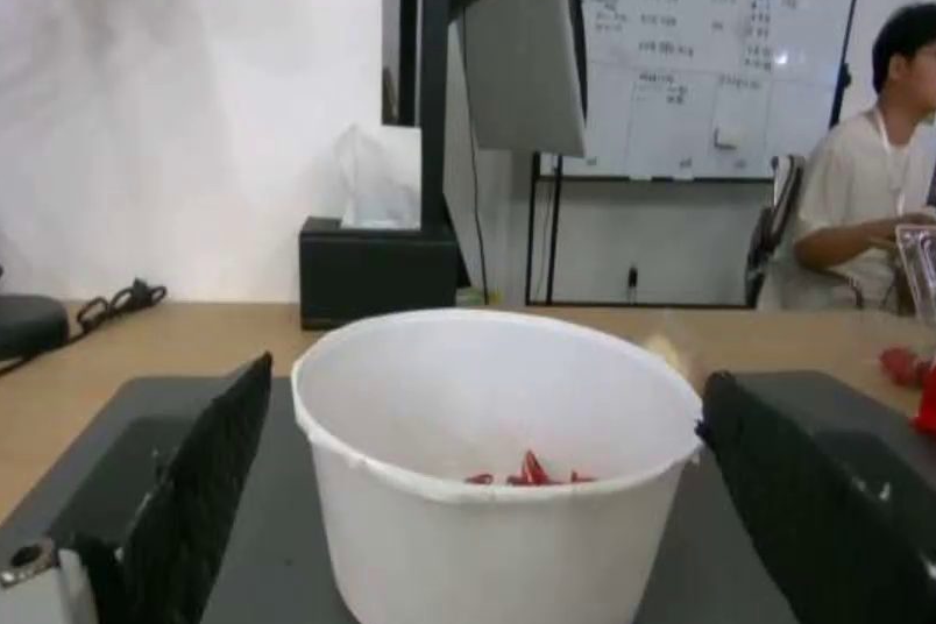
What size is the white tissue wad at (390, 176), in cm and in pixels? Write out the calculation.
Physical span: about 9.9 cm
Edges: (344, 176), (420, 176)
Span in the image = 420 - 344 = 76 px
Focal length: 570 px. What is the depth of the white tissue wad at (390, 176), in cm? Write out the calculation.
Distance = focal length * physical span / span in the image = 570 * 9.9 / 76 = 74.2 cm
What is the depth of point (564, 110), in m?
1.724
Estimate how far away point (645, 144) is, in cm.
284.4
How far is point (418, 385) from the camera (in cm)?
41.1
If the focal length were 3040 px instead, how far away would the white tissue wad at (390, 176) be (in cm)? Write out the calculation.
Distance = focal length * physical span / span in the image = 3040 * 9.9 / 76 = 396.0 cm
